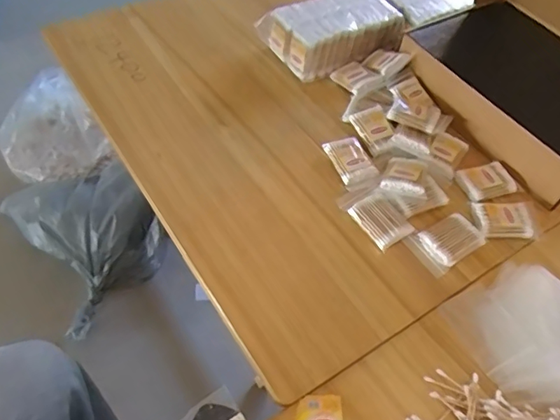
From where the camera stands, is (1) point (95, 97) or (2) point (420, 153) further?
(1) point (95, 97)

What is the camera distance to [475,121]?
2.448 ft

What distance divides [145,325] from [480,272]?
72.2 cm

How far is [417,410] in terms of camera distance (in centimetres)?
52.7

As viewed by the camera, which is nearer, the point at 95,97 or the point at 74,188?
the point at 95,97

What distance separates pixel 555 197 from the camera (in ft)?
2.215

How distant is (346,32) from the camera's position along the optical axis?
799 mm

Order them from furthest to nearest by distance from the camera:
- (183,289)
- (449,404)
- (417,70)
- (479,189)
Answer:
1. (183,289)
2. (417,70)
3. (479,189)
4. (449,404)

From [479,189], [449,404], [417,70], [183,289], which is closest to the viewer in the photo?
[449,404]

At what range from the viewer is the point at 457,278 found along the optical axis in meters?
0.621

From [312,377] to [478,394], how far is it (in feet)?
0.593

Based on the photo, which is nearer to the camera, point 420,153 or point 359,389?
point 359,389

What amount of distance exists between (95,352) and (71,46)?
597 millimetres

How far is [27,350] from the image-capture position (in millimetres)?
542

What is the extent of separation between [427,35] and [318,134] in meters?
0.241

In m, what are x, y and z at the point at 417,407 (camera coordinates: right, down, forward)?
(0.147, 0.212, 0.529)

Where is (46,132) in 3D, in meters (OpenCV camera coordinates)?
(-0.584, -0.195, 1.235)

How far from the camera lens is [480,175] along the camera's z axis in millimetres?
707

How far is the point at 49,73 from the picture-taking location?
122.6 cm

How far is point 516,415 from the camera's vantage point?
0.508 m

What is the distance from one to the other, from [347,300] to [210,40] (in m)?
0.615

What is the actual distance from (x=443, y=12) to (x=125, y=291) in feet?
2.812

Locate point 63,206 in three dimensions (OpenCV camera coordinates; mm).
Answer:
(-487, -8, 1109)
